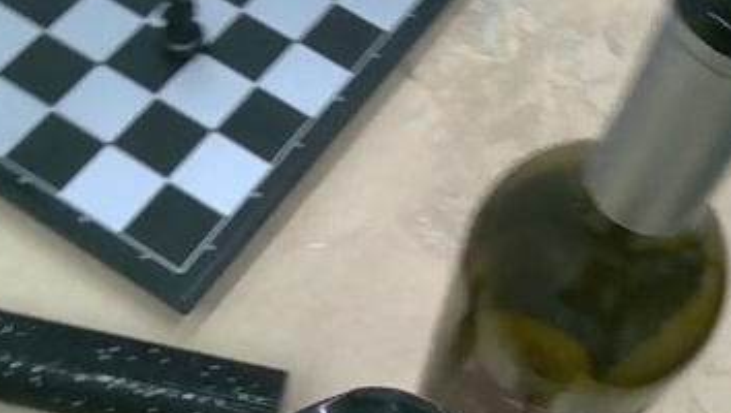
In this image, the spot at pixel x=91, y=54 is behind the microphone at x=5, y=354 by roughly 10.6 cm.
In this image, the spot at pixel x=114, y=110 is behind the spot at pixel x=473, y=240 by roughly 21.7 cm.
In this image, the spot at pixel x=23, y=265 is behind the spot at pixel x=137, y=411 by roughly 6.5 cm.
